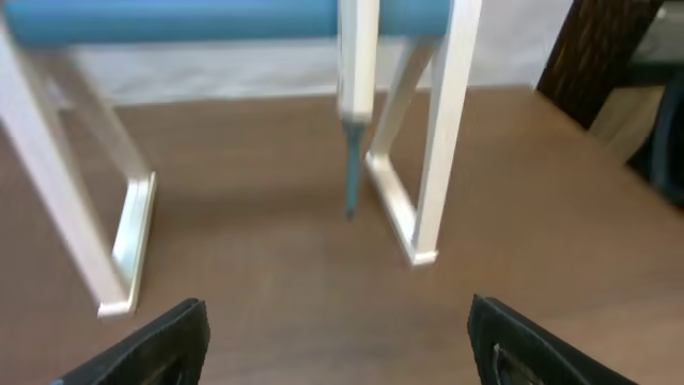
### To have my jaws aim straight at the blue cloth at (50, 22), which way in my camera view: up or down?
Up

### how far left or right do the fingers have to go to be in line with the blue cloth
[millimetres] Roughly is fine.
Left 163 millimeters

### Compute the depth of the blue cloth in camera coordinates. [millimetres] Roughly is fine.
Roughly 193 millimeters

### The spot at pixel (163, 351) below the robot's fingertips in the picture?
Yes

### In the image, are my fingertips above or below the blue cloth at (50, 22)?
Below

